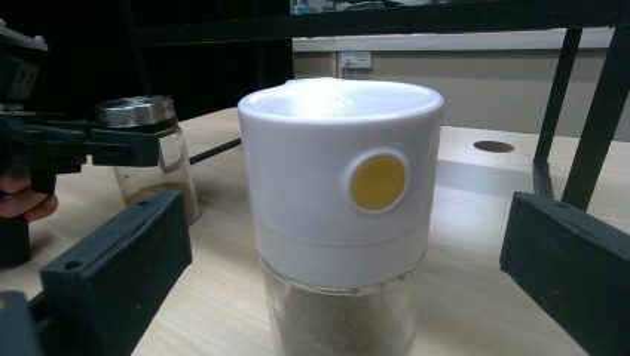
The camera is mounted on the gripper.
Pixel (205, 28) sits 0.34 m from the camera.
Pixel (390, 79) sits 1.71 m from the camera.
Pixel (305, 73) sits 1.93 m from the camera.
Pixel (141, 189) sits 0.30 m from the camera.
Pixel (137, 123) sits 0.28 m from the camera.
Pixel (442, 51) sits 1.53 m from the camera.
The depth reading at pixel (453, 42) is 1.47 m.
